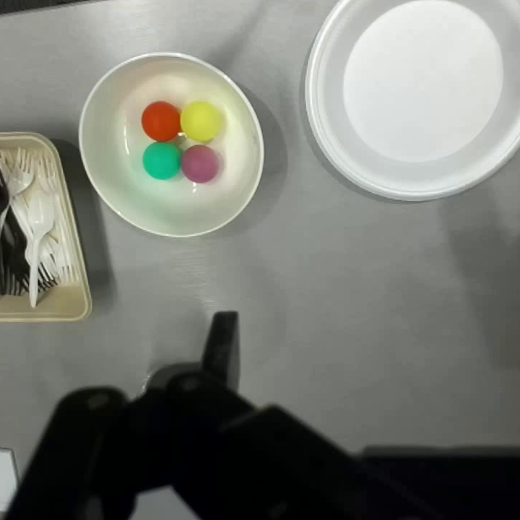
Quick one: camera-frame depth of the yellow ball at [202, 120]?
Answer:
20.4 in
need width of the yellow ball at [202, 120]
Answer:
1.6 in
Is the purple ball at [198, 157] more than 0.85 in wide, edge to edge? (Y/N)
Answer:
Y
